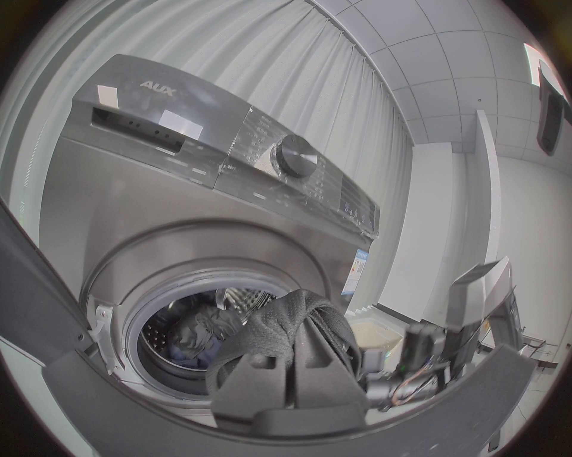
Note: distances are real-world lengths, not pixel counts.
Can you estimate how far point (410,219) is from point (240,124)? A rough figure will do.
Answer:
My estimate is 9 ft.
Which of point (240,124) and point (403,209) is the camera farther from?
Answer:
Point (403,209) is the farther one.
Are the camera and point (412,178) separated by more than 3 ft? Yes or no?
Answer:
yes
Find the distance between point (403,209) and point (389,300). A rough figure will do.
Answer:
Just about 5 ft.
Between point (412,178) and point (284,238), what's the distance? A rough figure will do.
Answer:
Looks like 11 ft.
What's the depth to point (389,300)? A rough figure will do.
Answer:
I'd estimate 7 ft.
